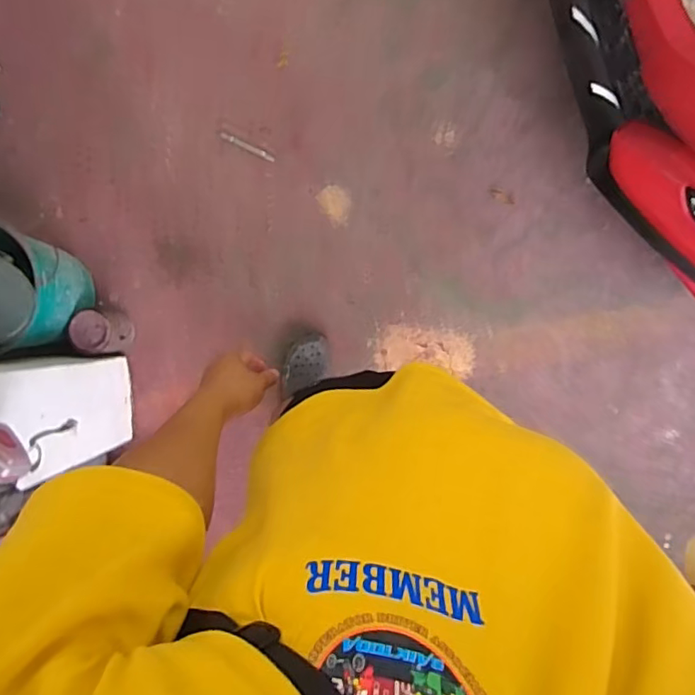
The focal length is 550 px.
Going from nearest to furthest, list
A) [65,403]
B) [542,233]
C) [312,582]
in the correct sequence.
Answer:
[312,582]
[65,403]
[542,233]

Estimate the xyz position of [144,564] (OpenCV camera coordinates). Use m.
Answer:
(-0.092, 0.099, 0.250)

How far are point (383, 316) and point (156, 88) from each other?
82.4 cm

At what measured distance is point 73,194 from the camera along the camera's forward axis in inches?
56.79

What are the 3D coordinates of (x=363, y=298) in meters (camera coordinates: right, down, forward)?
(0.041, -0.126, 1.405)

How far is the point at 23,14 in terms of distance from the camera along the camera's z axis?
4.630 ft

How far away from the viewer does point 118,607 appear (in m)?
0.224

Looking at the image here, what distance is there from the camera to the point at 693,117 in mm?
956

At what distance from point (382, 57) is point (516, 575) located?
4.545 feet

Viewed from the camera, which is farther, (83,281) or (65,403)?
(83,281)

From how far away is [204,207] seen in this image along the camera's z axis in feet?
4.663

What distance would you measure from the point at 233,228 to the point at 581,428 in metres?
1.025

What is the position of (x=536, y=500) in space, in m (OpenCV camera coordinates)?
(0.118, 0.096, 0.343)

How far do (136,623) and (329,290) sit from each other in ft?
4.006

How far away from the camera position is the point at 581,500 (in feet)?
1.137

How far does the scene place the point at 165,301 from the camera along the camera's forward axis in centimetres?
144.9

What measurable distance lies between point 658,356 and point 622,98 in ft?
2.021

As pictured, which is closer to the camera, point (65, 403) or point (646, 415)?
point (65, 403)

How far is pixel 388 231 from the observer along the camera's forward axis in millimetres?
1388

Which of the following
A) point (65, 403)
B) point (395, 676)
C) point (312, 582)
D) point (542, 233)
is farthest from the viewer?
point (542, 233)

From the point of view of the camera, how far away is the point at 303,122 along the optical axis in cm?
136.7

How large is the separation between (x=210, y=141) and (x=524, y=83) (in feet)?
2.665

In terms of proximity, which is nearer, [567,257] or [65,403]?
[65,403]
